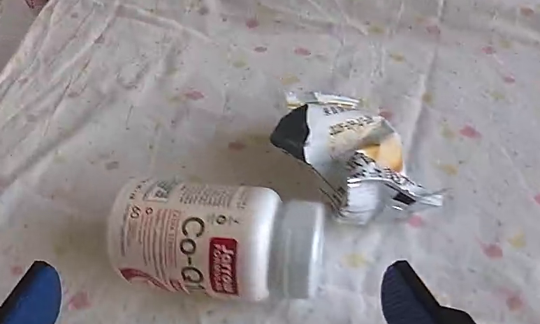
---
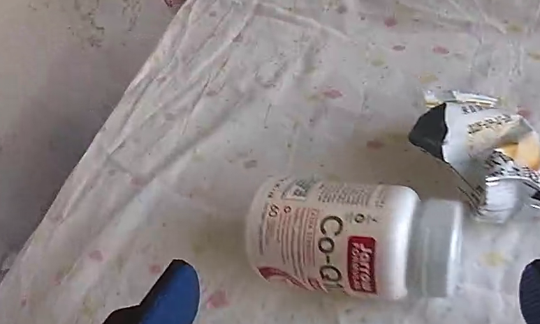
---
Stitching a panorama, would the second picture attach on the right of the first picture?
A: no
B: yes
A
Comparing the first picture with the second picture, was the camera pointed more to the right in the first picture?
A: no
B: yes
B
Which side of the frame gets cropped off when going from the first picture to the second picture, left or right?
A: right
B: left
A
